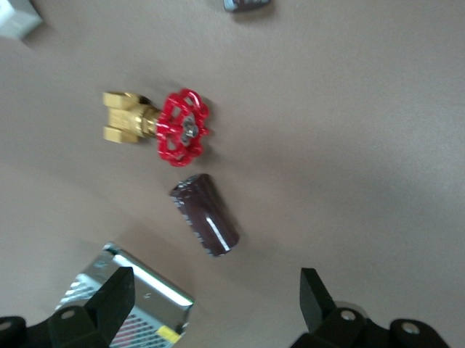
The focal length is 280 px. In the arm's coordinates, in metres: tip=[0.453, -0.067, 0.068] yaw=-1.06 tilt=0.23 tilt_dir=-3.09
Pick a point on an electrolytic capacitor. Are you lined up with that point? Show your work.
Electrolytic capacitor: pixel (206, 215)
Spot straight below the gripper: (228, 236)
Error right in the image ≈ -0.016 m
Error up in the image ≈ 0.019 m
Image right, in the arm's axes = (cos(yaw), sin(yaw)) = (cos(-1.06), sin(-1.06)) = (0.489, -0.872)
Image up, in the arm's axes = (-sin(yaw), cos(yaw)) = (0.872, 0.489)
Move = error right × image right + error up × image up = -0.016 × (0.489, -0.872) + 0.019 × (0.872, 0.489) = (0.009, 0.023) m
Goal = tip + move = (0.453, -0.067) + (0.009, 0.023) = (0.462, -0.044) m
Distance to move = √(0.009² + 0.023²) = 0.025 m
Lined up (within 0.02 m)? 0.025 ≥ 0.02, so no
